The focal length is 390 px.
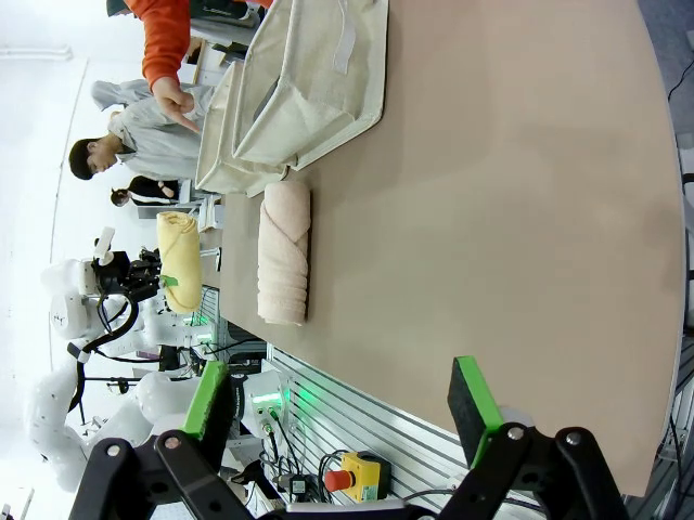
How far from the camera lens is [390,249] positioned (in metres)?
0.41

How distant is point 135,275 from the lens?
74.1 centimetres

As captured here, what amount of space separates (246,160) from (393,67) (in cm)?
33.9

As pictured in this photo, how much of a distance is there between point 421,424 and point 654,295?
1.479 feet

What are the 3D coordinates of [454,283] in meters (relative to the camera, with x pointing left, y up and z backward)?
(-0.092, -0.013, -0.330)

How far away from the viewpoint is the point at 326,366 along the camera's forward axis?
0.52 meters

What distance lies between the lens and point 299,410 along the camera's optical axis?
965 millimetres

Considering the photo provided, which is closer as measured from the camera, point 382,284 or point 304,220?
point 382,284

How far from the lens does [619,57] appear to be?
19.0 cm

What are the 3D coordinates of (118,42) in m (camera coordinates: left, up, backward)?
(3.035, 2.981, -3.969)

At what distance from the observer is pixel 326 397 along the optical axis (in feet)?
2.78

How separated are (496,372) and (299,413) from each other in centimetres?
77.9

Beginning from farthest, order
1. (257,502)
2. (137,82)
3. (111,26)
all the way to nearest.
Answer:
(111,26)
(137,82)
(257,502)

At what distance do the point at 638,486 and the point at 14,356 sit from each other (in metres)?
5.65

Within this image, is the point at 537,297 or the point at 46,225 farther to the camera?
the point at 46,225

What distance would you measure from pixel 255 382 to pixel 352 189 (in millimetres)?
728

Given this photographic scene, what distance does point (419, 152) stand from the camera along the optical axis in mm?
379

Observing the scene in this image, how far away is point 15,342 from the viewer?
360.3 centimetres

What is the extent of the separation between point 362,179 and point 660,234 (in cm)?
35.1

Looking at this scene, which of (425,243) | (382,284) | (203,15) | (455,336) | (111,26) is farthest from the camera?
(111,26)

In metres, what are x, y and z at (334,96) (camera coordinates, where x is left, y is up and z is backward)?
(0.015, 0.192, -0.414)

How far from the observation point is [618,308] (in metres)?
0.20
